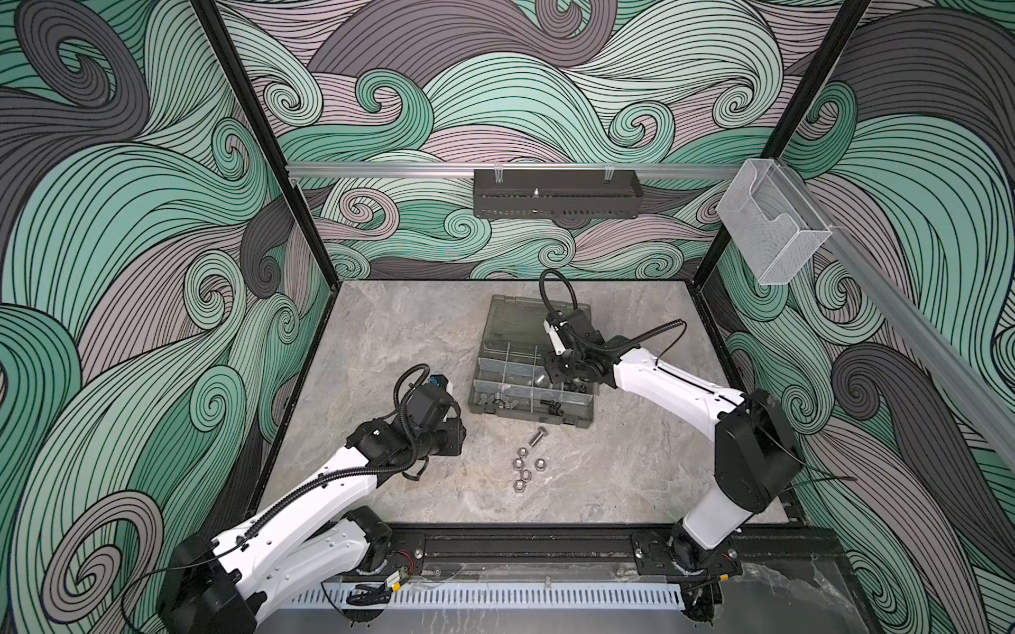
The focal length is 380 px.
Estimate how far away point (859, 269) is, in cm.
69.1
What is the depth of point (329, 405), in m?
0.959
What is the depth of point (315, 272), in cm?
118.1
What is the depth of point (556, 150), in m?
0.951
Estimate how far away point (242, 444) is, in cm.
84.4
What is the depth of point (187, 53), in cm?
69.7
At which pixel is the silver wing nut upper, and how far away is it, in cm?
(501, 401), 95.4 cm
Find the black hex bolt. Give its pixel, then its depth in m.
(555, 408), 0.939 m
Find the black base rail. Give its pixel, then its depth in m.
(657, 546), 0.751 m
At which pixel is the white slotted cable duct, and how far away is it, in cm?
(474, 595), 71.4 cm
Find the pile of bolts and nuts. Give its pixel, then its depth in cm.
(519, 486), 83.5 cm
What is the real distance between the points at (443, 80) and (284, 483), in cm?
94.3
